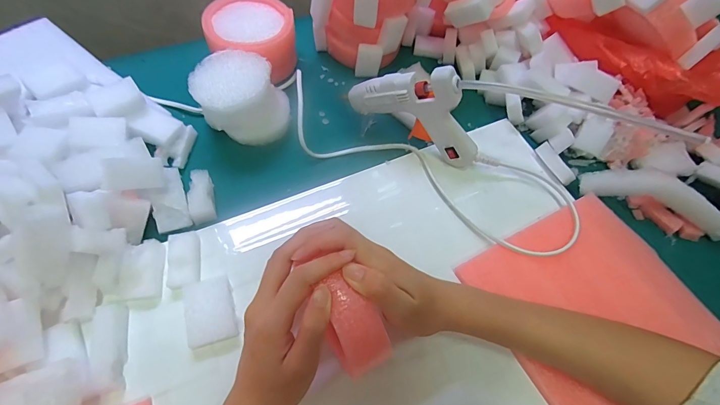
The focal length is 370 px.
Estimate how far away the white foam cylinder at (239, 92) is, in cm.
39.5
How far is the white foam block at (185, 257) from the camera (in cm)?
32.5
